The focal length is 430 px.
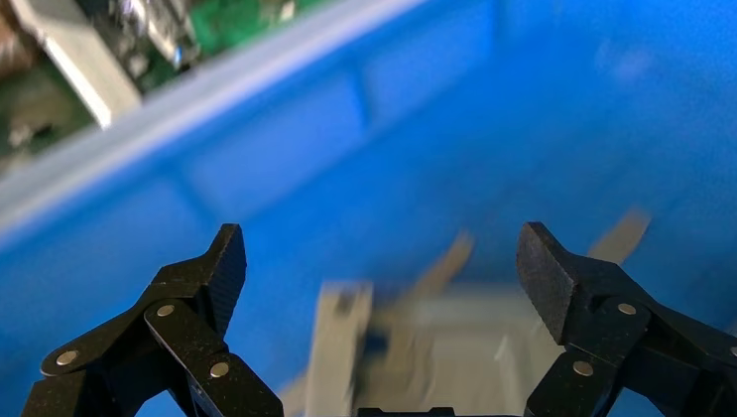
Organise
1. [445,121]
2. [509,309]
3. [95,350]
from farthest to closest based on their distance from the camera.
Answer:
[445,121]
[509,309]
[95,350]

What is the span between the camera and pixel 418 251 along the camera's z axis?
25.4 cm

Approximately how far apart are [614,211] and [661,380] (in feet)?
0.566

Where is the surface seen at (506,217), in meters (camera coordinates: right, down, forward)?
(0.082, 0.006, 0.261)

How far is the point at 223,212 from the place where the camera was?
269 mm

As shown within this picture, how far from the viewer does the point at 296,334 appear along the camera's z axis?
9.20 inches

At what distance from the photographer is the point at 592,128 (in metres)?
0.290

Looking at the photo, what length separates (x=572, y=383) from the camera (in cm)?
8.2

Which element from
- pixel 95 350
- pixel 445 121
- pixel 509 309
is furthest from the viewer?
pixel 445 121

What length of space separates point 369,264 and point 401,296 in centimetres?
2.7

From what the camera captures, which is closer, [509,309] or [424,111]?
[509,309]

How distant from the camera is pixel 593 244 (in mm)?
244

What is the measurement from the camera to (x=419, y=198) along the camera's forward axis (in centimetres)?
27.5

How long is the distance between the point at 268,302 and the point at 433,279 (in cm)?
9.5

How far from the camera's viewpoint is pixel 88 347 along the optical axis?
0.093m

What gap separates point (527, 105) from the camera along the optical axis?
307mm

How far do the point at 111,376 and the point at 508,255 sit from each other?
0.672ft

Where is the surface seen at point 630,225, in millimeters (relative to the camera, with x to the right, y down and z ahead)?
(147, 10, 248)

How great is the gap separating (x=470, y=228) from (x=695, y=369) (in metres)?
0.164

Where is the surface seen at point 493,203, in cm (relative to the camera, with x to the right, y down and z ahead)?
(7.6, -0.3, 26.7)

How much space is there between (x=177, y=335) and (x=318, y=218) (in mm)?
181

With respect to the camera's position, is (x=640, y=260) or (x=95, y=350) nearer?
(x=95, y=350)

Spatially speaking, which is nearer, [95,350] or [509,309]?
[95,350]
